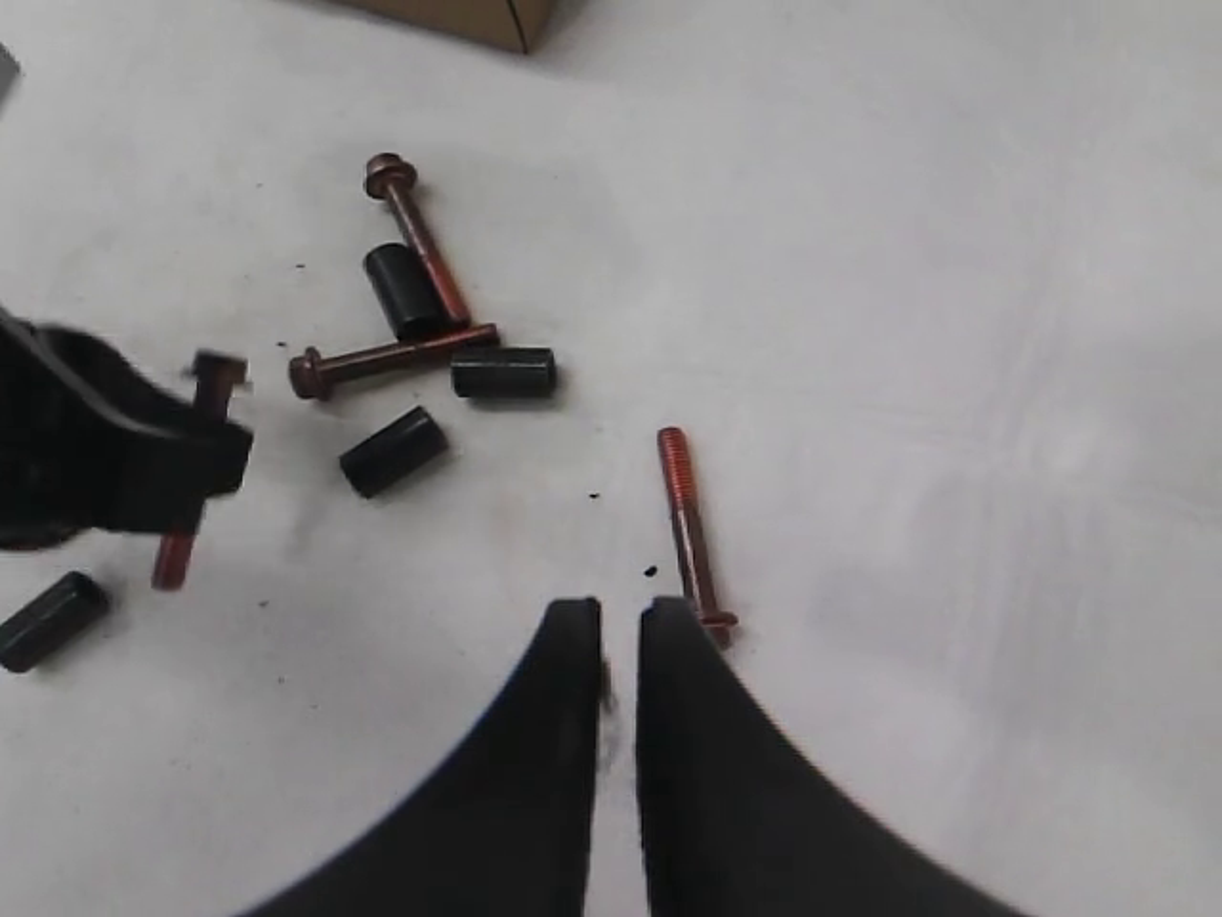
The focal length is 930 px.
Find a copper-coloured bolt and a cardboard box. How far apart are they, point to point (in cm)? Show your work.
Copper-coloured bolt: pixel (690, 539), depth ≈ 30.5 cm
Cardboard box: pixel (506, 29), depth ≈ 37.3 cm
Offset across the image ≈ 20.5 cm
Depth offset = 37.3 - 30.5 = 6.8 cm
Distance = √(offset across the image² + depth offset²) = √(20.5² + 6.8²) = 21.6 cm
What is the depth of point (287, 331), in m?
0.358
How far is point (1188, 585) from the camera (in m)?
0.288
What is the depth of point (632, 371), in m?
0.335
